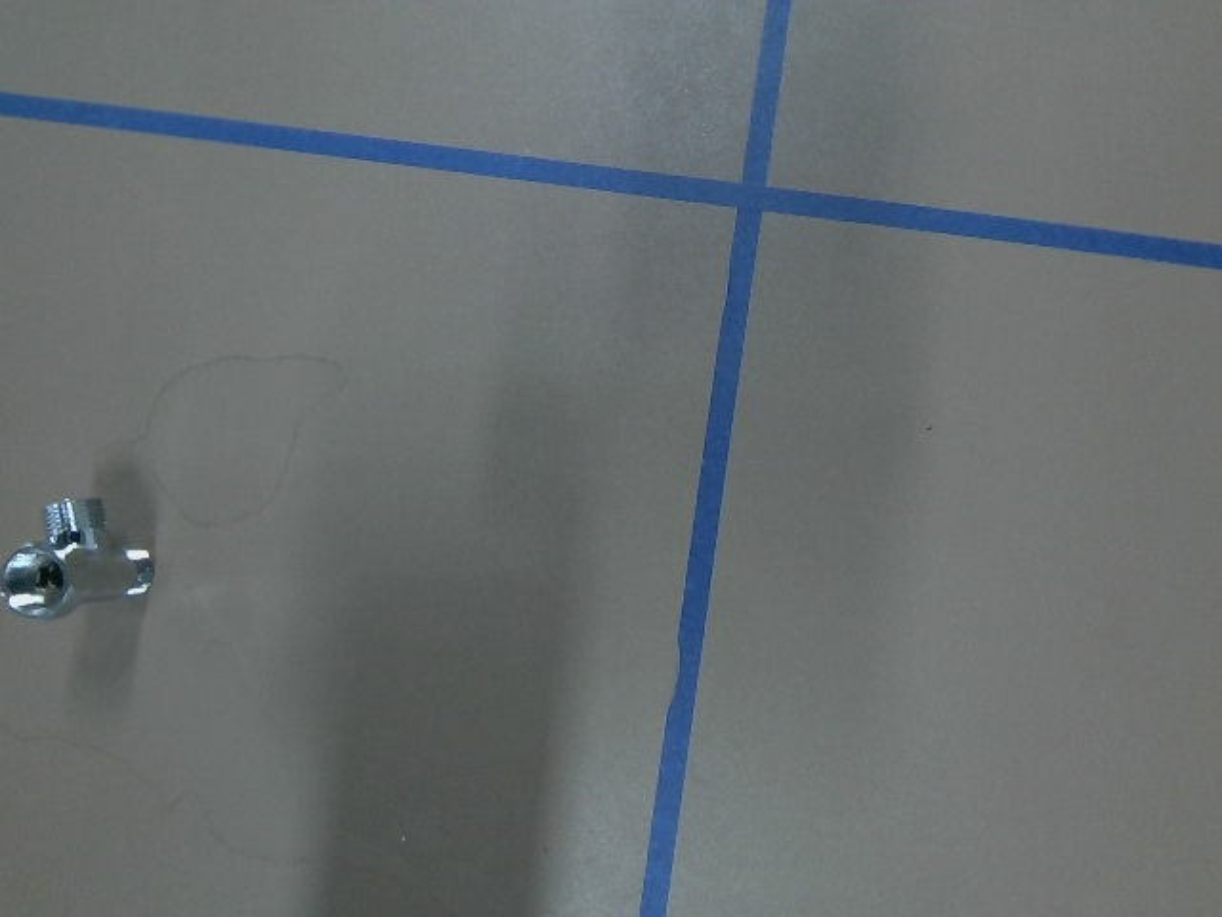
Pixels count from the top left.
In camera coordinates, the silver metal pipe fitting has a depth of 30.9 cm.
